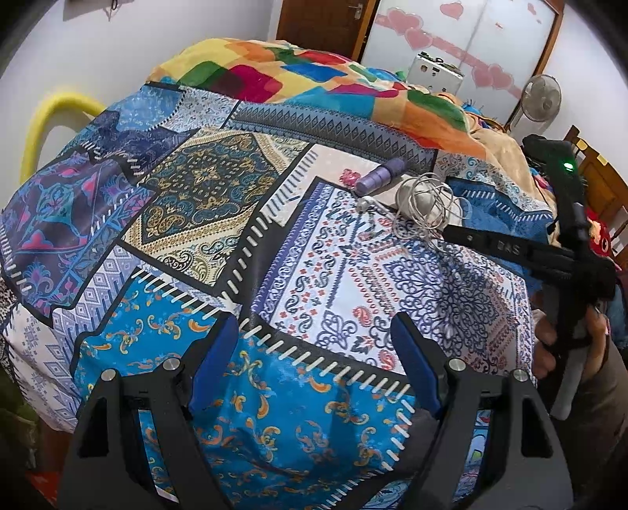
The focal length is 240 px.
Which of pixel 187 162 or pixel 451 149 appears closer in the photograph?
pixel 187 162

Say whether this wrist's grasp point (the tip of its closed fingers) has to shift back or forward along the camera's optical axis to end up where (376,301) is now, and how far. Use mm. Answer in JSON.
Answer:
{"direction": "forward", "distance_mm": 54}

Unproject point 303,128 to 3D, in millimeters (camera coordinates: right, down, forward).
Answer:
(-19, -215, 377)

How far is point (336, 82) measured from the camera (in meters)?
0.456

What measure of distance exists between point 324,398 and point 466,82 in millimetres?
2258

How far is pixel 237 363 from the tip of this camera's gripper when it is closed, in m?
0.061

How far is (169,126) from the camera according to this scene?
384mm

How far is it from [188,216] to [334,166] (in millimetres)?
175

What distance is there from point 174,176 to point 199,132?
110 mm

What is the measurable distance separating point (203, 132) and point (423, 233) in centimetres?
32.5

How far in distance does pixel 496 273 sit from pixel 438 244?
0.094 metres

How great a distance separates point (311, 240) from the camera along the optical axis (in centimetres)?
20.7

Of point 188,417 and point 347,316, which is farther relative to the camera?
point 347,316

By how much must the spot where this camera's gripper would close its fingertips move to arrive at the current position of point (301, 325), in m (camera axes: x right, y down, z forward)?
(-0.009, 0.016, 0.033)

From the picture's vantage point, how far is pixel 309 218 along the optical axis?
222 mm

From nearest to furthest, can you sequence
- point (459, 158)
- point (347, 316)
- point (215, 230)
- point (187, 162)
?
point (347, 316)
point (215, 230)
point (187, 162)
point (459, 158)

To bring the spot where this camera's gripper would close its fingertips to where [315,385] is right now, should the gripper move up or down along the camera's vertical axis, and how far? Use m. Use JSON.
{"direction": "down", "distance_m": 0.052}

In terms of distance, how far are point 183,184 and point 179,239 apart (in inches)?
3.11

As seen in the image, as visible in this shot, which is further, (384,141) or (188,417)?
(384,141)

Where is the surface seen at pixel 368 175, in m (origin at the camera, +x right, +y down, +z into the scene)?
(0.058, -0.084, 0.248)

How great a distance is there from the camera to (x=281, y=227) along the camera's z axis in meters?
0.208

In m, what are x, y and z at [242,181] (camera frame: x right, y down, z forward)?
(-0.076, -0.077, 0.241)

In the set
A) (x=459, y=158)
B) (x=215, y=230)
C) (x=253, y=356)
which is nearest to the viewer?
(x=253, y=356)

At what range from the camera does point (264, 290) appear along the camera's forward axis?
17.3 cm

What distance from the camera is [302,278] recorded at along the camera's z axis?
185 mm

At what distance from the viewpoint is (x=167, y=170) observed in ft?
0.780

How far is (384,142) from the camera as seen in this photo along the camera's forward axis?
1.177ft
